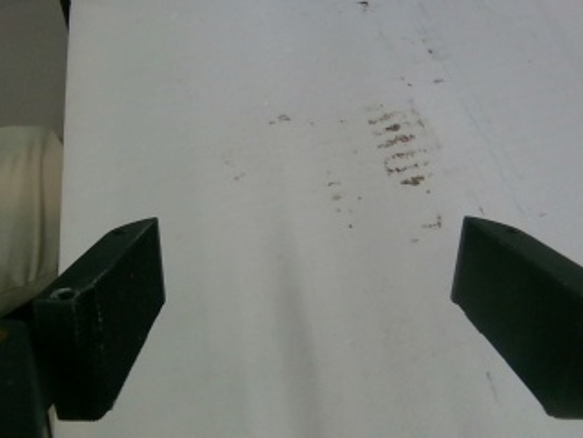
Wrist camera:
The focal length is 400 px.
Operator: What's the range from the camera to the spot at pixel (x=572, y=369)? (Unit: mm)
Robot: Somewhere near 71 mm.
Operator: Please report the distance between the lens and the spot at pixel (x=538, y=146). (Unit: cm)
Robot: It's 28 cm away.
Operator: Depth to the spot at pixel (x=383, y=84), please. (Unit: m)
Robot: It's about 0.30 m away.
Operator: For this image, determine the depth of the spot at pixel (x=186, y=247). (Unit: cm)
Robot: I'd estimate 25 cm.
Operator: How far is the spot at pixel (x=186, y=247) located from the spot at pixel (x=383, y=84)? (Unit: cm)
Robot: Best guess: 19 cm.
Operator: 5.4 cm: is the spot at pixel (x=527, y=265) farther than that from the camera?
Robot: Yes.
